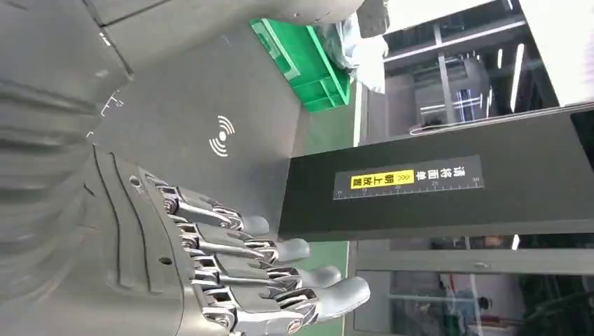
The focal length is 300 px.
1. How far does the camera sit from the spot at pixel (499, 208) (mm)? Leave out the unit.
358
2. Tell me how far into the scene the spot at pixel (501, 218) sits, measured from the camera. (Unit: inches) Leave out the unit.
14
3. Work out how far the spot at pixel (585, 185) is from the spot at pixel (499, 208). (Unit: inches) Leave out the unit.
3
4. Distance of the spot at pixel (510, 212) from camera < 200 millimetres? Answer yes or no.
no
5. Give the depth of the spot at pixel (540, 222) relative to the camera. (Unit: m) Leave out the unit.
0.33
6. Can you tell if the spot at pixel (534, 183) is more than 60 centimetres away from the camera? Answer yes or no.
no
